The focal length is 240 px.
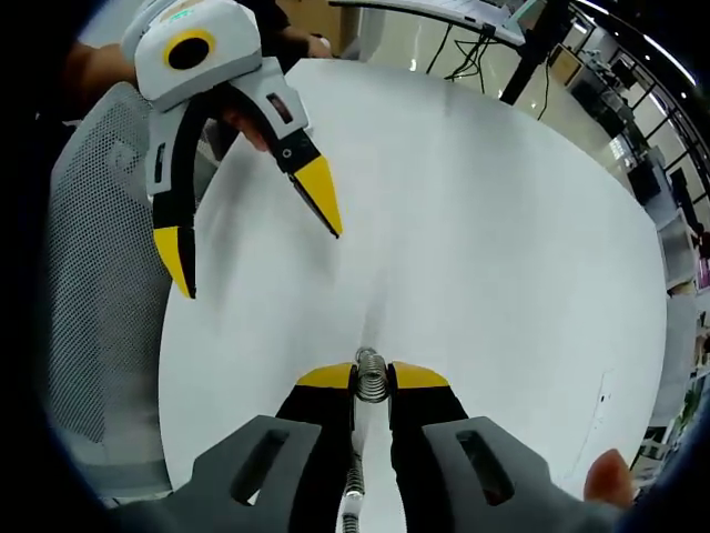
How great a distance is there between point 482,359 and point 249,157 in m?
0.311

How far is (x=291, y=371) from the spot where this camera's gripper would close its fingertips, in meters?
0.077

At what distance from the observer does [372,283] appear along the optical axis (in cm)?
19.1

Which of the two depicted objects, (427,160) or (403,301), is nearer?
(403,301)

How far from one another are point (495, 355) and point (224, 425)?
0.252 metres

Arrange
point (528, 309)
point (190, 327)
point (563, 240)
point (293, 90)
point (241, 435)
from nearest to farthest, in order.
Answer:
point (241, 435) < point (293, 90) < point (190, 327) < point (528, 309) < point (563, 240)

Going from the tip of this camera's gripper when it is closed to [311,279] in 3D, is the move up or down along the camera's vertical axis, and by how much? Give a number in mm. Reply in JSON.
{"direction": "up", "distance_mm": 49}

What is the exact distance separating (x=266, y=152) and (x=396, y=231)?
0.166 meters

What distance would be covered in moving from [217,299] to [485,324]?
0.780 ft

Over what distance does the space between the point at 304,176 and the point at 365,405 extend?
16.9cm

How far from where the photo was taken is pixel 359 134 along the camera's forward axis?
237 mm

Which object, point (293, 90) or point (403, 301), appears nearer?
point (293, 90)

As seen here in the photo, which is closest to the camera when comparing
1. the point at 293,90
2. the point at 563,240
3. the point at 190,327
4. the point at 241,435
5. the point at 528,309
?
the point at 241,435

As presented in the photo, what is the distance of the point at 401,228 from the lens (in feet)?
0.678

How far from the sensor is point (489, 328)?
0.186 meters

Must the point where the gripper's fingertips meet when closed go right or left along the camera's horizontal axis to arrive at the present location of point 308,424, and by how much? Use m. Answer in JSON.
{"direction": "left", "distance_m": 0.021}

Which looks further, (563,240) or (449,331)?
(563,240)

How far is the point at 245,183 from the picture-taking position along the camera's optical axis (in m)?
0.210

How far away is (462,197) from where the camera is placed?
222 mm

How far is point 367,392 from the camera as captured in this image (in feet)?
0.319

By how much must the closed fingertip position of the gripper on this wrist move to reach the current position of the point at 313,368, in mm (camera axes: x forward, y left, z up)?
(42, 43, -19)

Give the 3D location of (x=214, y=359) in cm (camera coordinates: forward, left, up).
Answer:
(16.1, 12.8, -8.2)

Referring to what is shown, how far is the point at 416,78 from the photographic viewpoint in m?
0.288

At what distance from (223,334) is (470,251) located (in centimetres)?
23.4

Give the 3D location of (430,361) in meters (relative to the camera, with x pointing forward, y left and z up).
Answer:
(0.175, -0.054, -0.079)

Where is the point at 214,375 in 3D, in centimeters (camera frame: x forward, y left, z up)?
(15.7, 12.9, -9.7)

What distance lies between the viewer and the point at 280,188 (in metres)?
0.211
